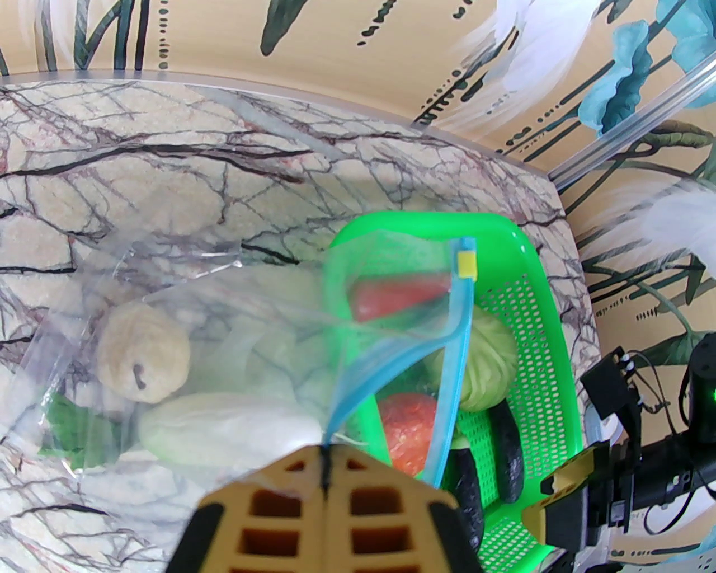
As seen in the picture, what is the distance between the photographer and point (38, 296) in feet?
0.772

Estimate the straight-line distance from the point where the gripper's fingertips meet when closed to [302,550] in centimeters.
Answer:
4.3

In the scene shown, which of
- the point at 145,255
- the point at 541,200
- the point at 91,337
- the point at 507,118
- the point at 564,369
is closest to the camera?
the point at 91,337

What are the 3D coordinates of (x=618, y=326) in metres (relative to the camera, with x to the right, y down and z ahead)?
(0.595, 0.104, 0.566)

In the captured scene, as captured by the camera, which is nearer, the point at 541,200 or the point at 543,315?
the point at 543,315

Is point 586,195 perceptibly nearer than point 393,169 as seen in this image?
No

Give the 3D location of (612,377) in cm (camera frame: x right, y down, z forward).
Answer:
(20.6, 7.3, 19.6)

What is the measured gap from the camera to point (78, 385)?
0.230 m

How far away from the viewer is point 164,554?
207 mm

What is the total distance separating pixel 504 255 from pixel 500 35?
292mm

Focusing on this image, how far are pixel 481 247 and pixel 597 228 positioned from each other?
490mm

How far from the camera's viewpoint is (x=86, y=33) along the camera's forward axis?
11.05 inches

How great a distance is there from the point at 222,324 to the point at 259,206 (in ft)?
0.400

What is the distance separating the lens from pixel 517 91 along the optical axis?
0.463m

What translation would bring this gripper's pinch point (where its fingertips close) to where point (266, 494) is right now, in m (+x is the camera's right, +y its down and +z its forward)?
(-0.007, 0.001, -0.023)

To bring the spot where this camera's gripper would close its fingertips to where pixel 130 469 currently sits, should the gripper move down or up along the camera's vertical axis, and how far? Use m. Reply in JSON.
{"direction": "down", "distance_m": 0.103}

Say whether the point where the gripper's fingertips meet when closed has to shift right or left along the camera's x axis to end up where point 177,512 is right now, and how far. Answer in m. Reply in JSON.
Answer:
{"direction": "left", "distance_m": 0.110}

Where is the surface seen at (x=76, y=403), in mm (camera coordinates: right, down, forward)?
(-192, 98, 224)

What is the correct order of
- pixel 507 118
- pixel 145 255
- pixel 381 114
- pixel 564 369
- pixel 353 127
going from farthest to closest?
pixel 507 118 > pixel 381 114 > pixel 353 127 > pixel 564 369 > pixel 145 255

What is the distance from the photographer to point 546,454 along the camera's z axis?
32.9 centimetres

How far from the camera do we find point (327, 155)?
40.9cm

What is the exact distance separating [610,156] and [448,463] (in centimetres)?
70.0

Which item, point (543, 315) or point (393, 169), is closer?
point (543, 315)

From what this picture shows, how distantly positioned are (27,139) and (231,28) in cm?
25.4

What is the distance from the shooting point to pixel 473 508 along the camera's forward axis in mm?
277

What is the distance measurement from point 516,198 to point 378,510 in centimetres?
61.1

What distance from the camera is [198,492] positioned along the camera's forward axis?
0.791 ft
